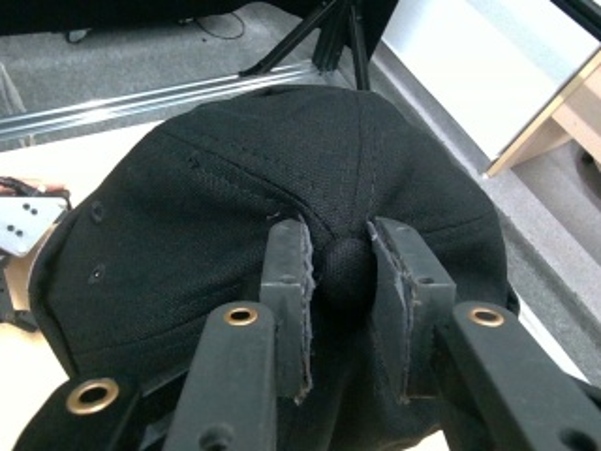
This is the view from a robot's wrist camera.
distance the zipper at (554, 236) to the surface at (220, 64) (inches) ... no zipper visible
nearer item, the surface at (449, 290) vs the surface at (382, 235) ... surface at (449, 290)
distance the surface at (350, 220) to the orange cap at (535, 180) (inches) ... can't see any orange cap
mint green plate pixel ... can't see any mint green plate
